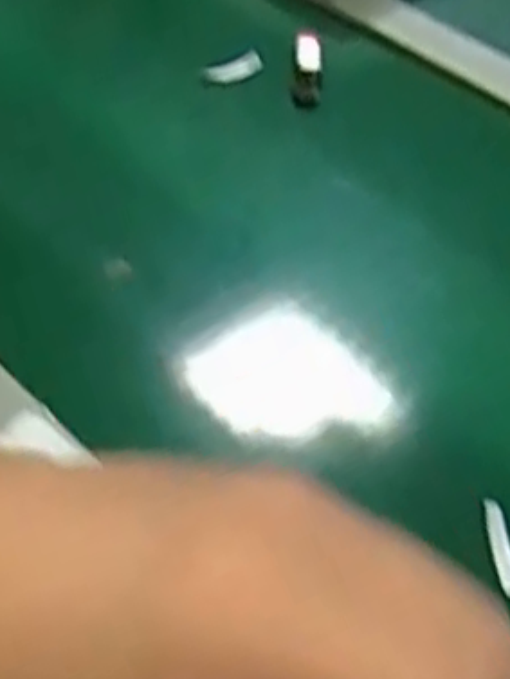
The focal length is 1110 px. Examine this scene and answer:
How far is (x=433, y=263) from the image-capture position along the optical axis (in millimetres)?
1059

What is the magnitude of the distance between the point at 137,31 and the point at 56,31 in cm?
11.7

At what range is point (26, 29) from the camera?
1.540m

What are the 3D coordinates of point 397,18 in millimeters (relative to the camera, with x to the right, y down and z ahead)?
(104, -237, 863)

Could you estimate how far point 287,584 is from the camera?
0.198 m

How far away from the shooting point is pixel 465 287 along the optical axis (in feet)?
3.300

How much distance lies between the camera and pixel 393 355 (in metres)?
1.090

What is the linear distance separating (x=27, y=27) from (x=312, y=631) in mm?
1454

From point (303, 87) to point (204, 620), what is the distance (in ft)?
2.154

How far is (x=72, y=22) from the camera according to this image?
154.7 cm

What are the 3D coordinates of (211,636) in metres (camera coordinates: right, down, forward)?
(-0.008, 0.054, 0.200)

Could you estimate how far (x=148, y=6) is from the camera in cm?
149.4

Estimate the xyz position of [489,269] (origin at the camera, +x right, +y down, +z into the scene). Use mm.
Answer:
(196, -57, 963)

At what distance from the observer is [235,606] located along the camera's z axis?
19.9 centimetres

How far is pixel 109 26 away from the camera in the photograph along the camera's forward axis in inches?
60.29
